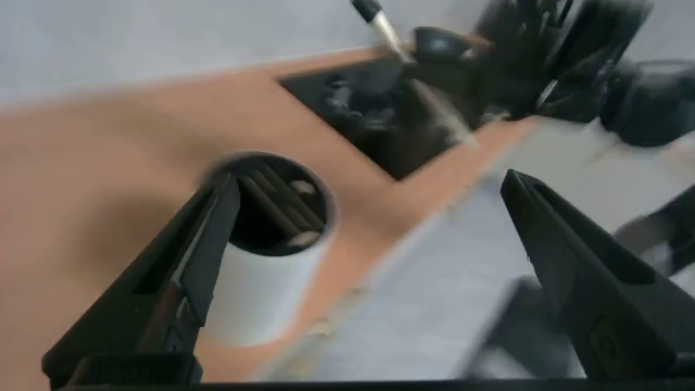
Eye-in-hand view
farther one between the point at <406, 340> and the holder located at <255, 299>: the point at <406, 340>
the point at <506, 277> z distance from camera: 195.3 cm
depth difference (the point at <188, 168> farther than the point at <127, 247>): 12.8 cm
